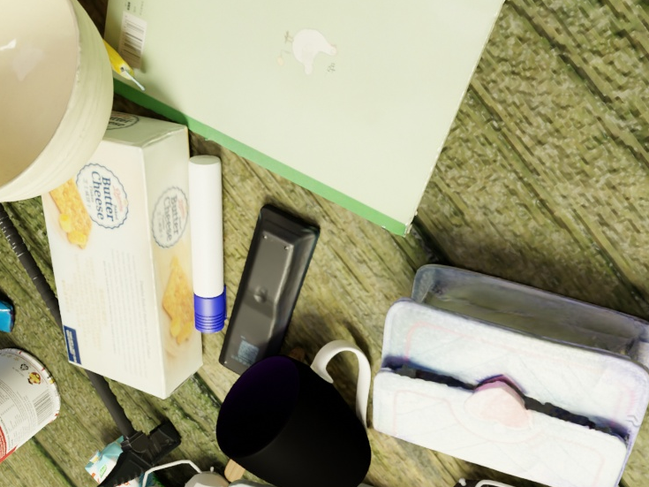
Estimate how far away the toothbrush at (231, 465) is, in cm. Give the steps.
Edge pixels: (300, 346), (229, 480)
True span across the line of sight ≈ 12.4 cm
Apparent span = √((300 − 229)² + (480 − 346)²) = 152 px
Focal length ≈ 810 px
Depth = focal length × true span / apparent span = 810 × 12.4 / 152 = 66.1 cm
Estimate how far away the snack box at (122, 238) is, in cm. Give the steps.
Edge pixels: (116, 112), (135, 389)
True span across the line of sight ≈ 21.1 cm
Apparent span = √((135 − 116)² + (389 − 112)²) = 278 px
Depth = focal length × true span / apparent span = 810 × 21.1 / 278 = 61.5 cm
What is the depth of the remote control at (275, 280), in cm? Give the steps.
Edge pixels: (291, 213), (238, 374)
True span across the line of sight ≈ 12.5 cm
Apparent span = √((291 − 238)² + (374 − 213)²) = 169 px
Depth = focal length × true span / apparent span = 810 × 12.5 / 169 = 59.9 cm
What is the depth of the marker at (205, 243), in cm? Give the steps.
Edge pixels: (203, 155), (210, 333)
True span across the line of sight ≈ 13.1 cm
Apparent span = √((210 − 203)² + (333 − 155)²) = 178 px
Depth = focal length × true span / apparent span = 810 × 13.1 / 178 = 59.6 cm
